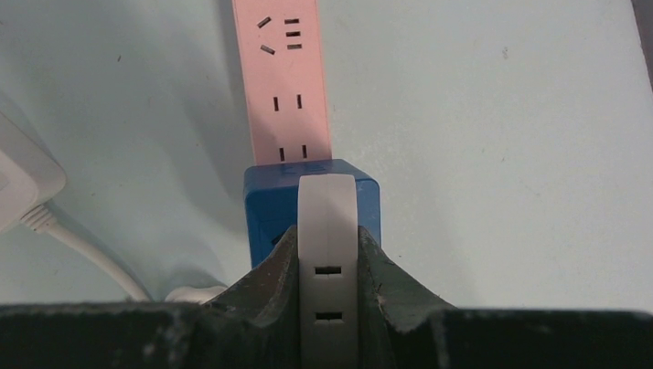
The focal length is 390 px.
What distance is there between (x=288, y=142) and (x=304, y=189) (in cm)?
10.9

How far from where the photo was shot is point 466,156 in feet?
0.914

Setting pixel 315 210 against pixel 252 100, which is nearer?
pixel 315 210

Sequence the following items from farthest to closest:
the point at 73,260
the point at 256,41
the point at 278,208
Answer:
the point at 73,260
the point at 256,41
the point at 278,208

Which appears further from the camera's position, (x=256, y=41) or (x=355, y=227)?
(x=256, y=41)

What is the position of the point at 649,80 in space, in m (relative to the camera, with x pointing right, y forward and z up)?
(0.251, 0.300, 0.080)

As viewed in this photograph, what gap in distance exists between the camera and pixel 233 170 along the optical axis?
24.5 cm

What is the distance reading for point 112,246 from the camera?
0.238 m

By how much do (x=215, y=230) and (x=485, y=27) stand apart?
0.223m

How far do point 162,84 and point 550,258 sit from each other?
312 mm

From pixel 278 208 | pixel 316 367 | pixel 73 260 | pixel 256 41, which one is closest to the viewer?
pixel 316 367

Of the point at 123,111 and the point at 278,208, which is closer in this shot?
the point at 278,208

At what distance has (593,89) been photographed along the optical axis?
0.953 feet

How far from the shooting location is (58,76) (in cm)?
21.4

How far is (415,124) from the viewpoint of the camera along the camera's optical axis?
0.874 ft

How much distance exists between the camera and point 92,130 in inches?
8.79

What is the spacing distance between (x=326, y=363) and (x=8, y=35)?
23.0cm

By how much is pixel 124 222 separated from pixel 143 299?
0.166ft

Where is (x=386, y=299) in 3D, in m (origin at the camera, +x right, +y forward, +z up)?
(0.012, 0.081, -0.024)

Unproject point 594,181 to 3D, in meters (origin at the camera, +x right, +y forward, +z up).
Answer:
(0.213, 0.308, 0.003)

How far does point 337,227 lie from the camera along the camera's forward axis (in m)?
0.117

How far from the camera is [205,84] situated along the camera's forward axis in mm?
231

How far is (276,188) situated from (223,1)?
126 mm
